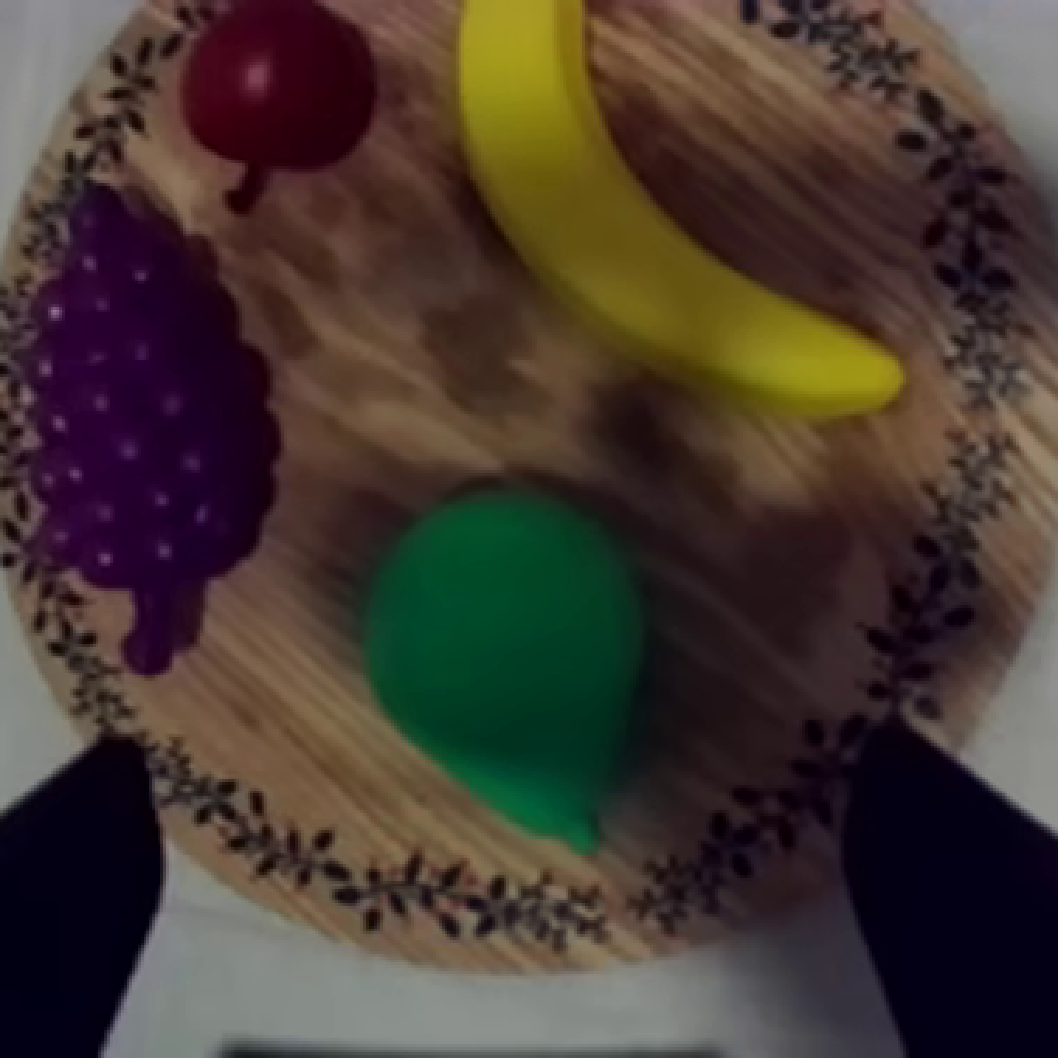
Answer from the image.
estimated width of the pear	6.1 cm
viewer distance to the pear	22.2 cm
